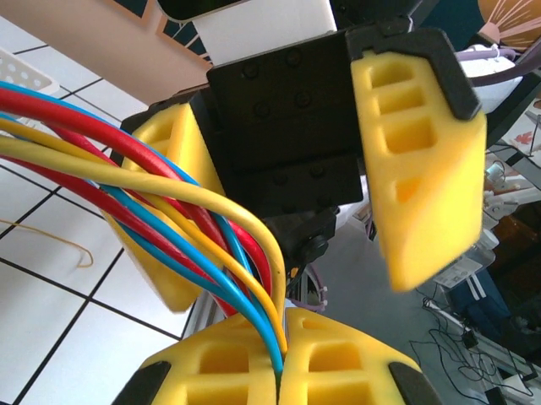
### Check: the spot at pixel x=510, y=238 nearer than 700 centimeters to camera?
yes

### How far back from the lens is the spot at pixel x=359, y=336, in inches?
Somewhere near 2.9 inches.

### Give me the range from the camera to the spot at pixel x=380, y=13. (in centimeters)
Its depth is about 16.8 centimeters.

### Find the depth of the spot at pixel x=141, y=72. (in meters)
I'd estimate 0.648 meters.

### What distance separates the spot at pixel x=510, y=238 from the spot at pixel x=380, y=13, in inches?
approx 148.6 inches

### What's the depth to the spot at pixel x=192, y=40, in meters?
0.611 meters from the camera.

